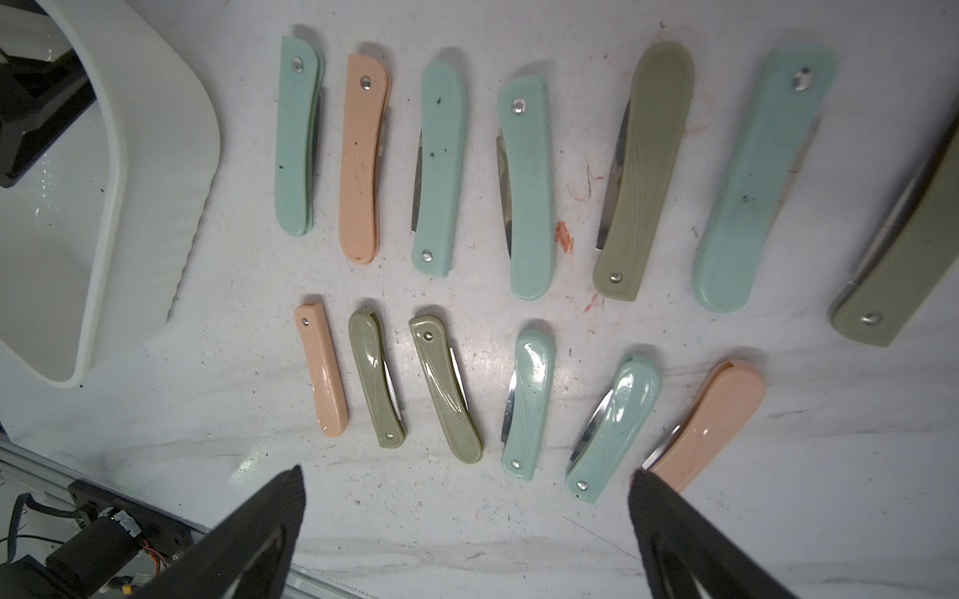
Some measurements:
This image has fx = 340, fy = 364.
> In order to align with the mint fruit knife seen at (624, 408), should the arm translate left or right?
Right.
